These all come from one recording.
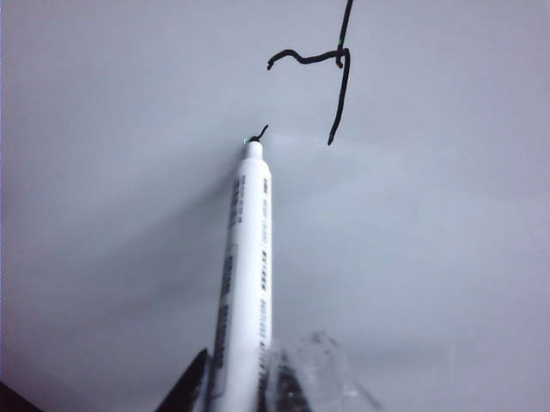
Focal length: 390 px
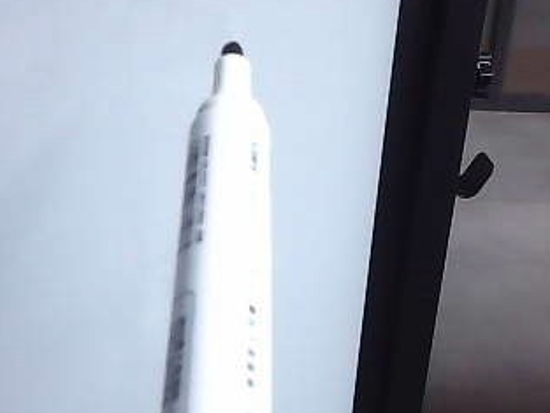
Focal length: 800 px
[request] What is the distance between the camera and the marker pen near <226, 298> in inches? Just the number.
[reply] 4
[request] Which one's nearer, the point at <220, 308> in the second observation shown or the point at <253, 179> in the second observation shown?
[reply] point at <220, 308> in the second observation shown
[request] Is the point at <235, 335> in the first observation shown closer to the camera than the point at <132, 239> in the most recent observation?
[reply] Yes.
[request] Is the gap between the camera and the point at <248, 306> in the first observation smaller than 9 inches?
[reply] Yes.
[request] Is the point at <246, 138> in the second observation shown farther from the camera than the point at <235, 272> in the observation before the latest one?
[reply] Yes.
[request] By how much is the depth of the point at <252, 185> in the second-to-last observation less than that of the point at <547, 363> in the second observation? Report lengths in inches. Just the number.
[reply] 63
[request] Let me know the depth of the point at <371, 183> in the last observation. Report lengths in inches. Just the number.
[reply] 16
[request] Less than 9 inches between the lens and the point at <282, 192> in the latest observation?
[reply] No.
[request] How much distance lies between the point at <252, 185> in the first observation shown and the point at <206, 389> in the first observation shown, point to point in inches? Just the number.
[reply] 3
